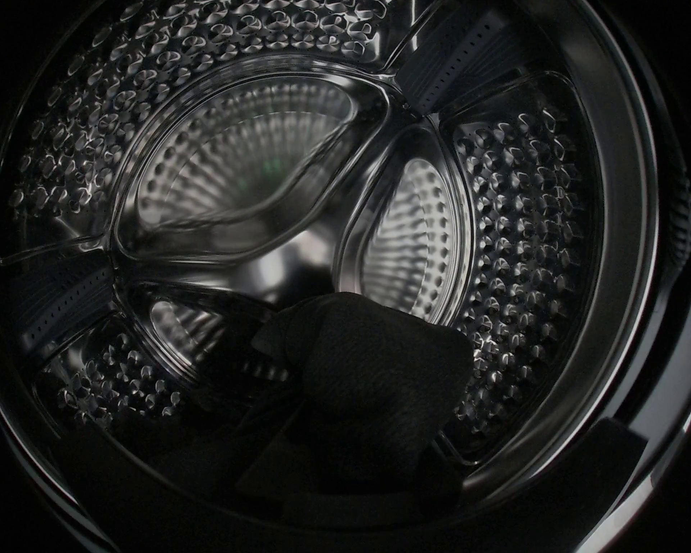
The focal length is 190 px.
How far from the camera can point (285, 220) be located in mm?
158

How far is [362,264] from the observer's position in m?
0.199

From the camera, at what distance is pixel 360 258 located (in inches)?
7.68

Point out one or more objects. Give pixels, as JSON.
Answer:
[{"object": "steel drum", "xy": [237, 165]}]

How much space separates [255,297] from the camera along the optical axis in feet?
0.540

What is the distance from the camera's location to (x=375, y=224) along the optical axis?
0.196 meters

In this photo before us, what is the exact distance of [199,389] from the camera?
6.78 inches

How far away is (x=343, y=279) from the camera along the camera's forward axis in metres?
0.186

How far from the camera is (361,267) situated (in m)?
0.198
